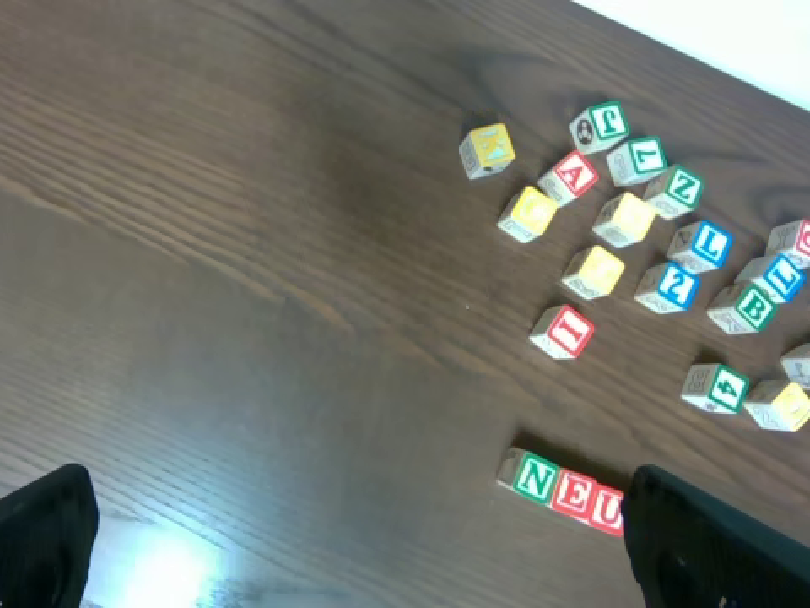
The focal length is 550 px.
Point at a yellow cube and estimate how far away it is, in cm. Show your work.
Location: (593, 272)
Endpoints: (579, 295), (607, 251)
Size in the image = √((607 - 579)² + (295 - 251)²) = 52 px
True size ≈ 4.0 cm
Depth = focal length × true size / size in the image = 550 × 4.0 / 52 = 42.3 cm
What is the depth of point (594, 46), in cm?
48.5
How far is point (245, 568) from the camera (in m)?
0.394
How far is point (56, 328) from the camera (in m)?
0.398
